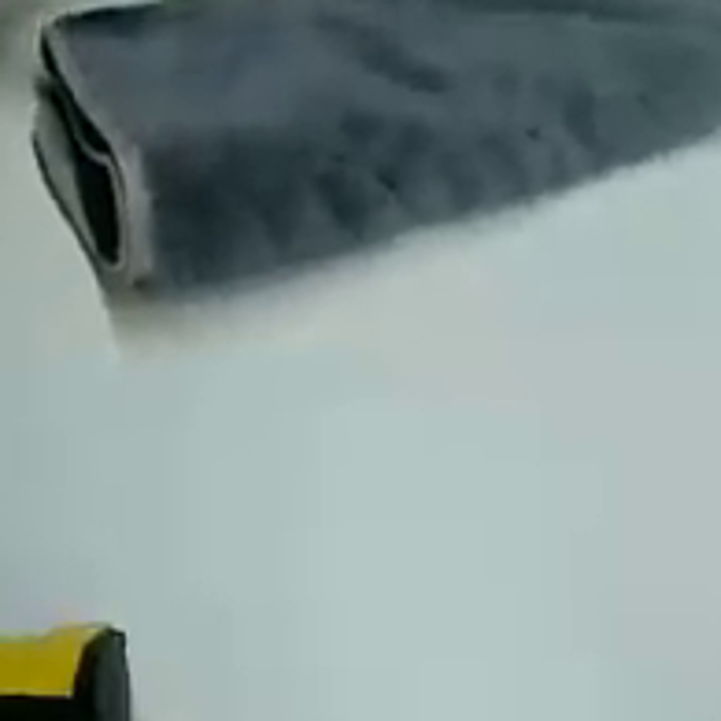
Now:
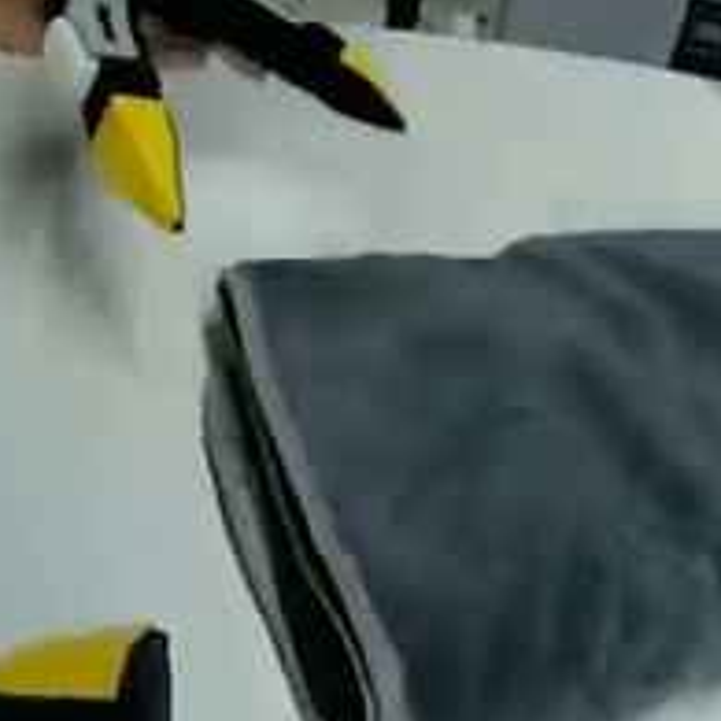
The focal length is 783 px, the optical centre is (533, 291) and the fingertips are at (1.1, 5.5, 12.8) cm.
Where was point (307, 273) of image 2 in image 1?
[111, 14]
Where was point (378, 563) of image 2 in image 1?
[156, 147]
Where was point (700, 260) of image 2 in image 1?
out of view
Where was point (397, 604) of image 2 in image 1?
[171, 170]
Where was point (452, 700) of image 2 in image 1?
[226, 230]
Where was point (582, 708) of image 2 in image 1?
[345, 227]
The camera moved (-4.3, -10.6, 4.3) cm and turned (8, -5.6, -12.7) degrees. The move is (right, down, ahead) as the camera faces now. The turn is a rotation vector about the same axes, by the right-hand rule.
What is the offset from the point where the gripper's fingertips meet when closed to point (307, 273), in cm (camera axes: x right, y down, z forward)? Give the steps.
Same point in image 1: (111, 14)
Lens distortion: too large to triangulate
Estimated depth ≈ 28.5 cm
Right of the camera ≈ -8.4 cm
Down from the camera ≈ -0.7 cm
From the fingertips = (right, down, depth) - fingertips = (-8.4, -0.7, 28.5) - (1.1, 5.5, 12.8) = (-9.5, -6.2, 15.7) cm
Between the fingers? no
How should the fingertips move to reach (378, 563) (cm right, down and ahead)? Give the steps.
Same point in image 1: (156, 147)
Lens distortion: too large to triangulate
Estimated depth ≈ 19.3 cm
Right of the camera ≈ -4.0 cm
Down from the camera ≈ 7.1 cm
From the fingertips = (right, down, depth) - fingertips = (-4.0, 7.1, 19.3) - (1.1, 5.5, 12.8) = (-5.1, 1.6, 6.5) cm
Between the fingers? no
